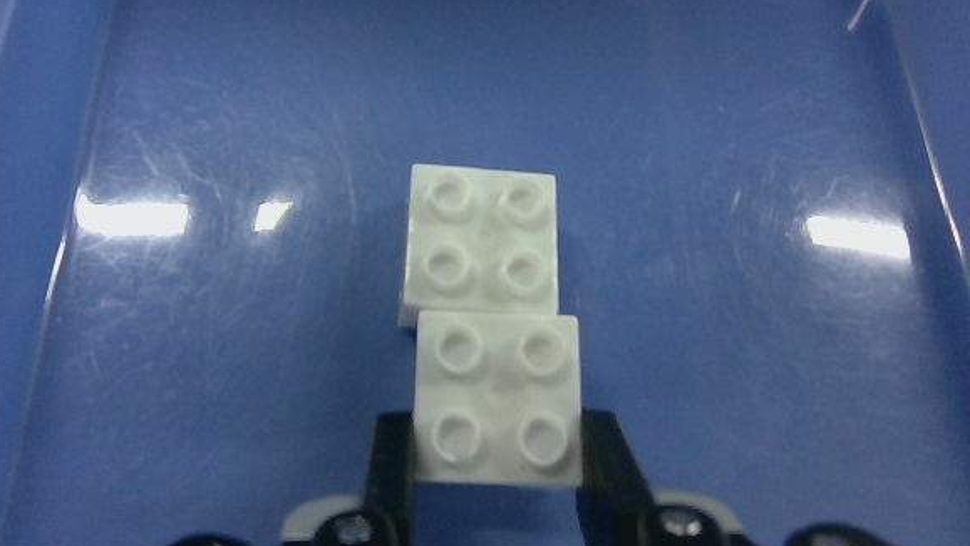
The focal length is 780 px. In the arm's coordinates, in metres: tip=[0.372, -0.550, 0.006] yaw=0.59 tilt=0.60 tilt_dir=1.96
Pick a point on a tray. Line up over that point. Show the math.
Tray: at (15, 280)
Where the gripper would land: (494, 461)
Error right in the picture ≈ -0.101 m
Error up in the picture ≈ 0.036 m
Picture right, in the arm's axes = (cos(yaw), sin(yaw)) = (cos(0.59), sin(0.59)) = (0.831, 0.556)
Picture up, in the arm's axes = (-sin(yaw), cos(yaw)) = (-0.556, 0.831)
Move = error right × picture right + error up × picture up = -0.101 × (0.831, 0.556) + 0.036 × (-0.556, 0.831) = (-0.104, -0.026) m
Goal = tip + move = (0.372, -0.550) + (-0.104, -0.026) = (0.268, -0.576) m
Distance to move = √((-0.104)² + (-0.026)²) = 0.107 m
Lined up before moving (within 0.02 m)? 0.107 ≥ 0.02, so no
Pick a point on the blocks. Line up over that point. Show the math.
Blocks: at (488, 324)
Where the gripper would land: (494, 461)
Error right in the picture ≈ -0.003 m
Error up in the picture ≈ 0.025 m
Picture right, in the arm's axes = (cos(yaw), sin(yaw)) = (cos(0.59), sin(0.59)) = (0.831, 0.556)
Picture up, in the arm's axes = (-sin(yaw), cos(yaw)) = (-0.556, 0.831)
Move = error right × picture right + error up × picture up = -0.003 × (0.831, 0.556) + 0.025 × (-0.556, 0.831) = (-0.016, 0.019) m
Goal = tip + move = (0.372, -0.550) + (-0.016, 0.019) = (0.356, -0.531) m
Distance to move = √((-0.016)² + 0.019²) = 0.025 m
Lined up before moving (within 0.02 m)? 0.025 ≥ 0.02, so no
